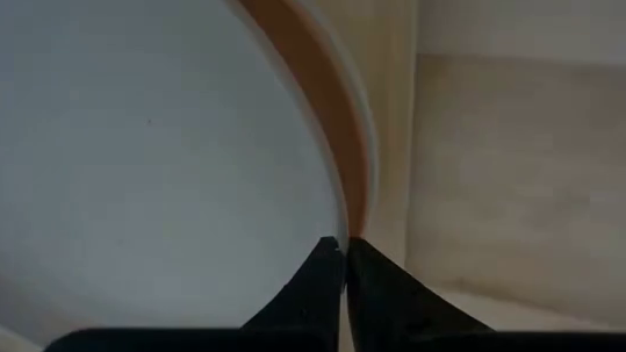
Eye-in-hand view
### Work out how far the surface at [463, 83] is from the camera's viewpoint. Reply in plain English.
The distance between the lens and the surface at [463, 83] is 18.6 cm.

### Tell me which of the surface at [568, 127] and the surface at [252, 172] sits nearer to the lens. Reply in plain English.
Of the surface at [568, 127] and the surface at [252, 172], the one in front from the camera's view is the surface at [252, 172].

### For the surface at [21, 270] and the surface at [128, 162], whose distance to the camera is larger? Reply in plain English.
Given the surface at [21, 270] and the surface at [128, 162], the farther one from the lens is the surface at [21, 270].

